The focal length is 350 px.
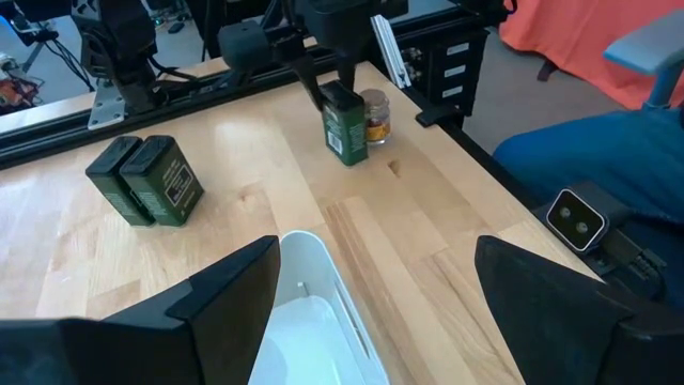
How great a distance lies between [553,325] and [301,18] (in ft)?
1.038

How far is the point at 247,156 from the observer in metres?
0.443

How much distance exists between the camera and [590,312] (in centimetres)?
6.3

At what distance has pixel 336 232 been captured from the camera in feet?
1.127

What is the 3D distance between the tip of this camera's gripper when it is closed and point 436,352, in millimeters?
184

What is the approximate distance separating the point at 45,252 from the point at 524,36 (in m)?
2.420

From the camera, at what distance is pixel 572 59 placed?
6.322 feet

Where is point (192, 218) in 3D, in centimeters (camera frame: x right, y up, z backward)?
(-16.6, -2.5, -37.8)

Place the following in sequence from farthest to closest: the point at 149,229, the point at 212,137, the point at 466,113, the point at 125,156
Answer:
the point at 466,113
the point at 212,137
the point at 149,229
the point at 125,156

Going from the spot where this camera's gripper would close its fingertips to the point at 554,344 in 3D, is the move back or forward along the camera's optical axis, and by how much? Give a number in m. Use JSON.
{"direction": "back", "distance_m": 0.037}

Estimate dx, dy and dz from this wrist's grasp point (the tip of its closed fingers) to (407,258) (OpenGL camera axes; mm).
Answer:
(47, -37, -205)

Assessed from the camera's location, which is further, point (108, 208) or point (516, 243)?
point (108, 208)

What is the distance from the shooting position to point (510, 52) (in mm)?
2185

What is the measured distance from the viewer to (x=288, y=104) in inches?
20.44

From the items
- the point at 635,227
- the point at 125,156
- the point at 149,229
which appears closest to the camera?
the point at 125,156

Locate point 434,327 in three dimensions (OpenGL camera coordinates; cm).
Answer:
(6.9, -10.2, -26.8)

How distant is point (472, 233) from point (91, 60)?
1.674 feet

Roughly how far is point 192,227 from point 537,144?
0.694 meters

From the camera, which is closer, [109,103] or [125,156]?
[125,156]

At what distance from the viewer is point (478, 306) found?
27.5 cm

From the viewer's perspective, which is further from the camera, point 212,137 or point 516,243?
point 212,137

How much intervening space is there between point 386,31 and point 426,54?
13.1 cm

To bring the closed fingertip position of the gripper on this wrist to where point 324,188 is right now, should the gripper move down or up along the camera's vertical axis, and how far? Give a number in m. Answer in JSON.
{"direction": "up", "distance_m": 0.027}

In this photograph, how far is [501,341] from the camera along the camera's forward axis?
255 mm

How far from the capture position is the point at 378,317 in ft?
0.915

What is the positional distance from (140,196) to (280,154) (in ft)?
0.541

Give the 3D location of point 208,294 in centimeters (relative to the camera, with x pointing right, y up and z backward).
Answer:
(-2.7, -1.9, -6.7)
